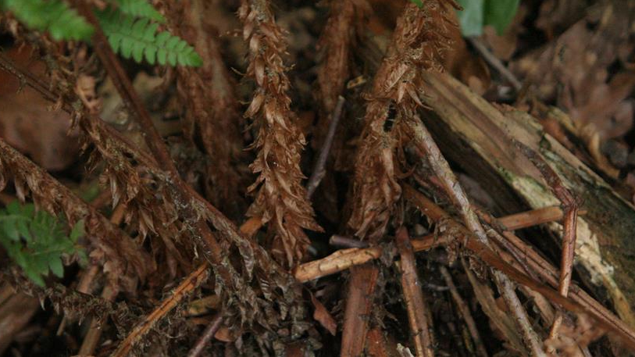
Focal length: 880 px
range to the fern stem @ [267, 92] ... 39 cm
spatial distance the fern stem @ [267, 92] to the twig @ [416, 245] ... 12 cm
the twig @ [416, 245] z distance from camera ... 44 cm
